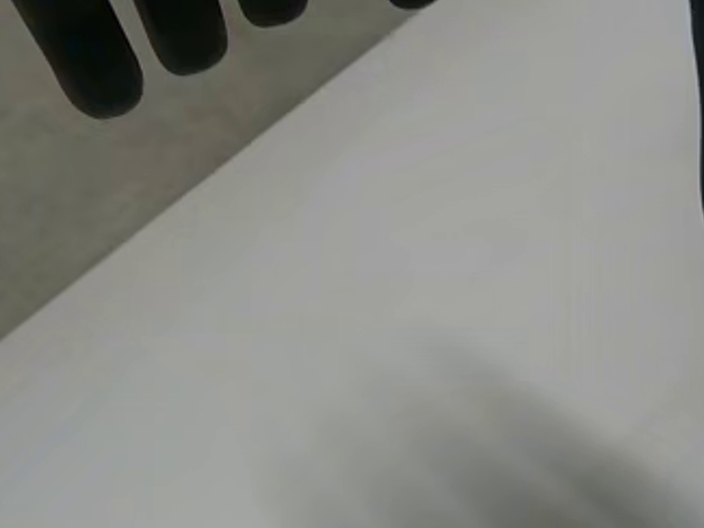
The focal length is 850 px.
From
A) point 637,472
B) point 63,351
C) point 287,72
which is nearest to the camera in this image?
point 637,472

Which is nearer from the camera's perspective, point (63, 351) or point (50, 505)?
point (50, 505)

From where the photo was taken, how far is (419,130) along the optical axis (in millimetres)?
545

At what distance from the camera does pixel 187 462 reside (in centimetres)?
39.6

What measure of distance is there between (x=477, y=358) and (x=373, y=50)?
49.0 cm

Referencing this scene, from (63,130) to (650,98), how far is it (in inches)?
18.71

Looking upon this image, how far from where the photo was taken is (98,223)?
28.46 inches

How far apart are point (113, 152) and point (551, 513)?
545 mm

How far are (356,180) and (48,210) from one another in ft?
0.986

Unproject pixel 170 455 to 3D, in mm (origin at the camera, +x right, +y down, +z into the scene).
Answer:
(-85, 90, 409)

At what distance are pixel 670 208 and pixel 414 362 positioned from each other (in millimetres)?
122

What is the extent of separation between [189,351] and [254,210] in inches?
5.86

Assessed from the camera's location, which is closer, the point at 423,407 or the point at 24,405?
the point at 423,407

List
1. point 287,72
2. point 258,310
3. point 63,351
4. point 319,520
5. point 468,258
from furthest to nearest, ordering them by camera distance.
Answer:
point 287,72 → point 63,351 → point 258,310 → point 468,258 → point 319,520

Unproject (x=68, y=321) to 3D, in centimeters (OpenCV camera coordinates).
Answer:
(-21.2, 4.2, 65.0)

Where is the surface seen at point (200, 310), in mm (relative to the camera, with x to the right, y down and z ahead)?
(-91, 28, 519)

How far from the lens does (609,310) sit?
1.027 feet

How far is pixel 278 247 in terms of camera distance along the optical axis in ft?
1.725

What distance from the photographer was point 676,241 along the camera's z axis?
32.0 cm

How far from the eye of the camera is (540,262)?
357 millimetres

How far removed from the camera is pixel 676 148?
0.364 metres

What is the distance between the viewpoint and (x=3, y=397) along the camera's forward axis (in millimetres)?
601

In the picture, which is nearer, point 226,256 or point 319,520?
point 319,520
